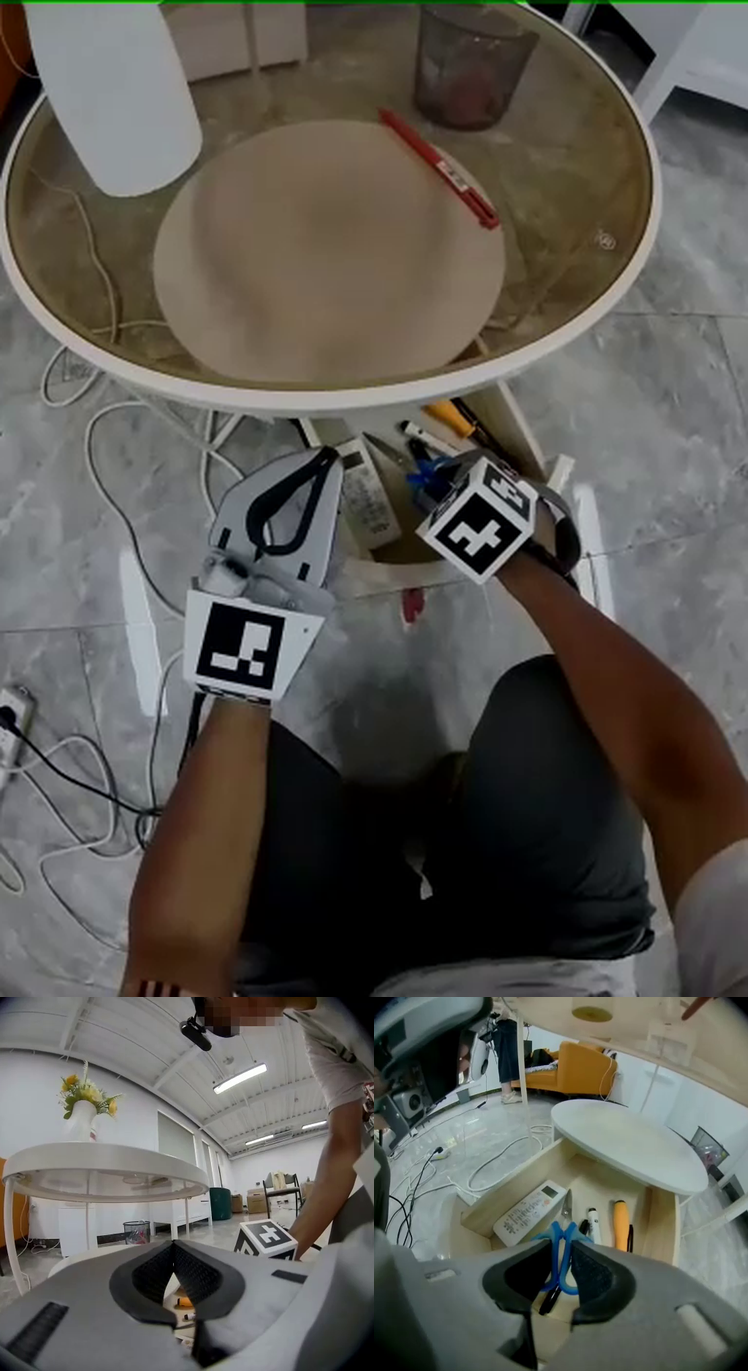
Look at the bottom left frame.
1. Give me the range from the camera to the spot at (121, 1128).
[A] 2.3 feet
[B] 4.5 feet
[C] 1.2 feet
B
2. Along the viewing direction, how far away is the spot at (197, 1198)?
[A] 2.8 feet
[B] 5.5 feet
B
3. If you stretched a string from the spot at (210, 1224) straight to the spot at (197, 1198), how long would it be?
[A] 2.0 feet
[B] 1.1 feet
A
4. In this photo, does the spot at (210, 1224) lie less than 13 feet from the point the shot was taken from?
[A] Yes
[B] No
A
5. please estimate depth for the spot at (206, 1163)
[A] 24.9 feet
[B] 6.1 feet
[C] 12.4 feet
C
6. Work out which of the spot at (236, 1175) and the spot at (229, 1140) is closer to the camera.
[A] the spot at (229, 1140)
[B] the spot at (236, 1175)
A
